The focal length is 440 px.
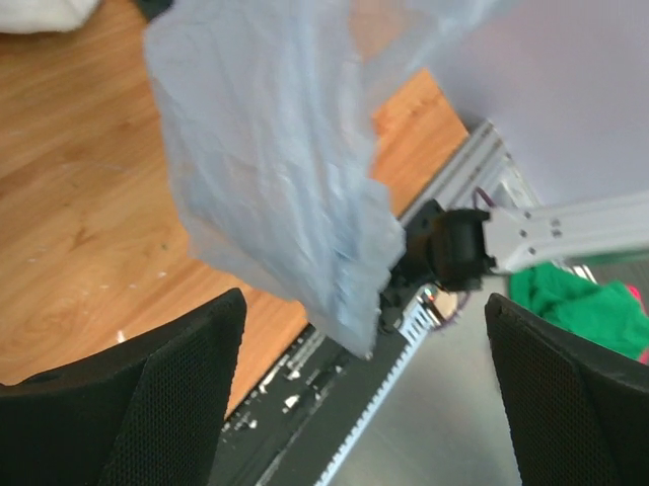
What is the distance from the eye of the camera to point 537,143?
0.672m

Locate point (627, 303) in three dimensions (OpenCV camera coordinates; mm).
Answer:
(523, 105, 706)

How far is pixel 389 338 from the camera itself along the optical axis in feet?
1.722

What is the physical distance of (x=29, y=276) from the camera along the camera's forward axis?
0.361 meters

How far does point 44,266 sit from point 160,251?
8.8 centimetres

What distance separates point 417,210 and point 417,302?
125 millimetres

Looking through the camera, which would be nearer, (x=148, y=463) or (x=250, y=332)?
(x=148, y=463)

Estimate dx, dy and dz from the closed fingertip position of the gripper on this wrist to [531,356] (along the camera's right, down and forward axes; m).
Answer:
(0.038, 0.008, -0.045)

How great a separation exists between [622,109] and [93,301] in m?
0.662

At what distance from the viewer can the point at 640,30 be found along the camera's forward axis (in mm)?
492

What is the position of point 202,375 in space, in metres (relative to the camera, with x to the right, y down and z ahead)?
(-0.032, 0.035, 0.117)

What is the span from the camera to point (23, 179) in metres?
0.371

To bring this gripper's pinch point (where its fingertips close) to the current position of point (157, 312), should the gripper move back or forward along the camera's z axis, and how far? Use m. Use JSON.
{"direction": "forward", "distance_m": 0.255}

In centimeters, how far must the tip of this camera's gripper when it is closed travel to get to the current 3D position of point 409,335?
41.9

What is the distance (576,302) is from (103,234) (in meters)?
0.665

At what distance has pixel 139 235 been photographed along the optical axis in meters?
0.407

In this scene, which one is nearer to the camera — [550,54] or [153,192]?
[153,192]

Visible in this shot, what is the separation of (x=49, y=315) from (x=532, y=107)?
65.7cm

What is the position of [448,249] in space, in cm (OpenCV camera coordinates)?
(12.8, 0.7, 43.9)

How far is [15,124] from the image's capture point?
14.75 inches

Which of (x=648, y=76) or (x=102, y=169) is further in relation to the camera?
(x=648, y=76)

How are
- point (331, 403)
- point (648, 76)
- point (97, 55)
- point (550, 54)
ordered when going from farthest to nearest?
point (550, 54) → point (648, 76) → point (331, 403) → point (97, 55)

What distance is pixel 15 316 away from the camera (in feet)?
1.157

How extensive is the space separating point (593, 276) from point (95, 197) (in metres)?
0.834

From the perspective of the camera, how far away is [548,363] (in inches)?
3.73

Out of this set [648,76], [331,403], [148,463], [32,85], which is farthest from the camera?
[648,76]

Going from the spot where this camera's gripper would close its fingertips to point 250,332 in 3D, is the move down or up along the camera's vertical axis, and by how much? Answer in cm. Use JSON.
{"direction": "down", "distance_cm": 6.9}
